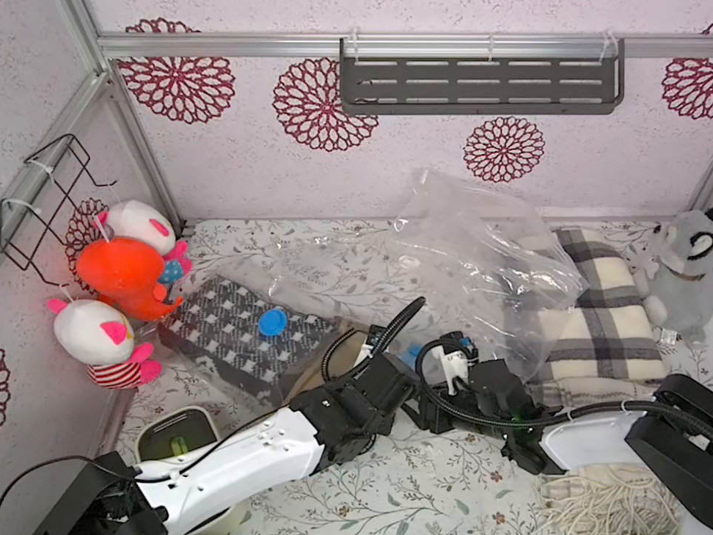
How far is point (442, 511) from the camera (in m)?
0.843
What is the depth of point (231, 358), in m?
0.941
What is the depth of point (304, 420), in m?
0.579
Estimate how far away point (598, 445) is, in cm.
60.2
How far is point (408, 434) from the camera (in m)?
0.923
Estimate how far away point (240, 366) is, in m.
0.934
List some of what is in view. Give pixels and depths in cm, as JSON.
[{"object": "grey plush husky toy", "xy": [670, 291], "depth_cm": 98.7}]
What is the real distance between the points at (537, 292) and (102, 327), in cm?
70.0
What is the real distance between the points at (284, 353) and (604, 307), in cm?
60.0
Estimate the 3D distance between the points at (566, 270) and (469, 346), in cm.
21.8
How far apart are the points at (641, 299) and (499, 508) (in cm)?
48.8
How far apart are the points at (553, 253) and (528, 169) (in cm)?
28.4
